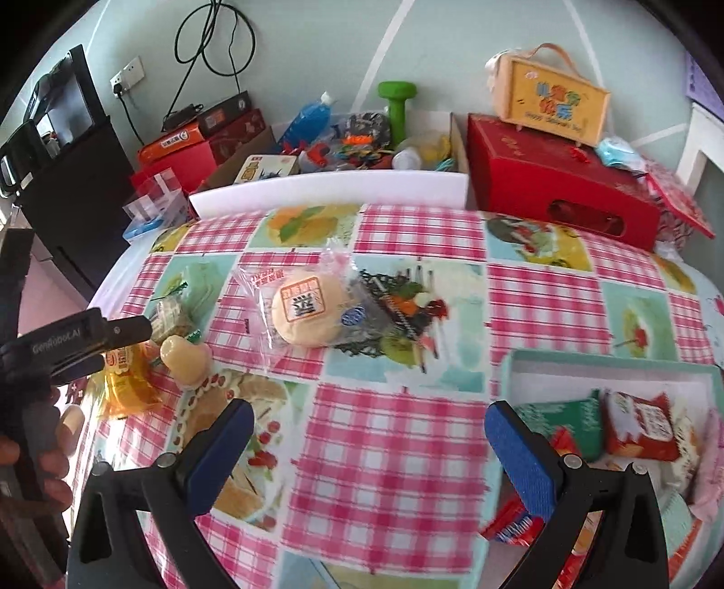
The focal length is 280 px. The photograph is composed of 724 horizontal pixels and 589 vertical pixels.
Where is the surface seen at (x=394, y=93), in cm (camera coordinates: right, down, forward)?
(5.0, -40.9, 37.8)

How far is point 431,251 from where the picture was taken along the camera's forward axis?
248mm

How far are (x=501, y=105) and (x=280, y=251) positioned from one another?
0.444 m

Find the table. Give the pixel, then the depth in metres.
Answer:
(398, 435), 0.173 metres

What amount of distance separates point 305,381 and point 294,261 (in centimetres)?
12.4

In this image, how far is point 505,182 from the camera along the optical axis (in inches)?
11.81

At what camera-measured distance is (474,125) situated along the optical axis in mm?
375

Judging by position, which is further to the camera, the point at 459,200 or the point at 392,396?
the point at 459,200

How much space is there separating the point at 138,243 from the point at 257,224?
306 millimetres

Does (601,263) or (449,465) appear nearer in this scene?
(449,465)

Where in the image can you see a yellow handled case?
(549, 97)

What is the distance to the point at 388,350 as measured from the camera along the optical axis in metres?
0.208

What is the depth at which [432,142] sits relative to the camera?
1.303ft

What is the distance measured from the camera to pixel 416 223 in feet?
0.881

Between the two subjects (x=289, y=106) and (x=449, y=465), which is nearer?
(x=449, y=465)

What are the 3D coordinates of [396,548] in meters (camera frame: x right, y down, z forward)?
(0.019, 0.142, 0.130)

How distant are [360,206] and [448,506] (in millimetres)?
299

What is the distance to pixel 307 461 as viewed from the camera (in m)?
0.168

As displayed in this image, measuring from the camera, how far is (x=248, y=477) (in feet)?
0.533
